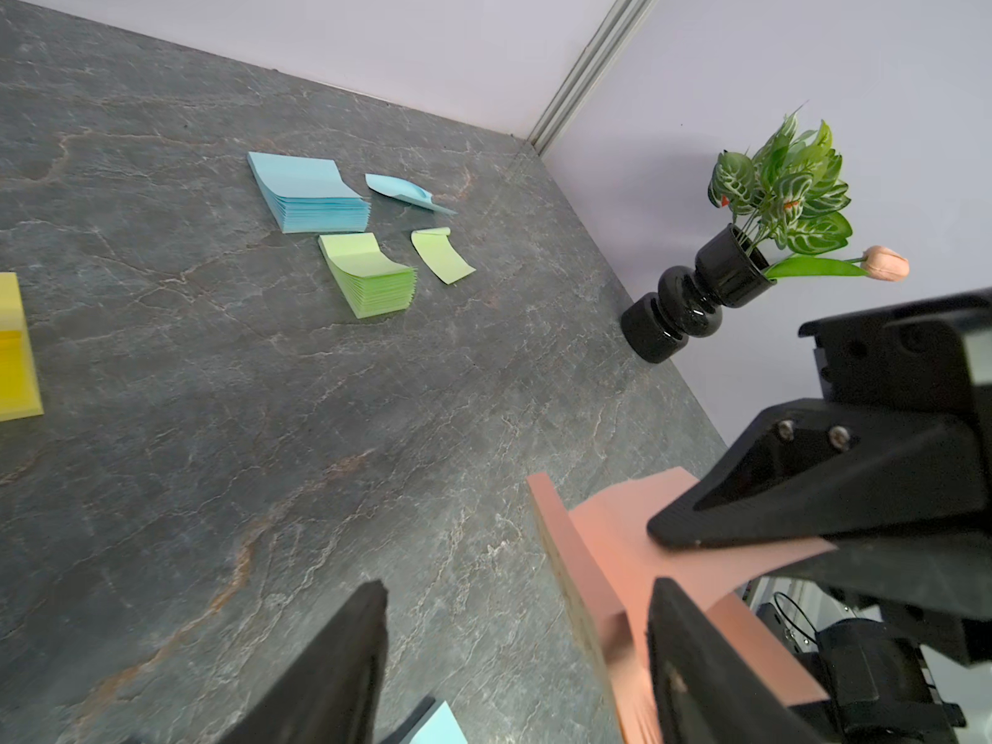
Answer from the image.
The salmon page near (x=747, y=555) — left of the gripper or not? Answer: no
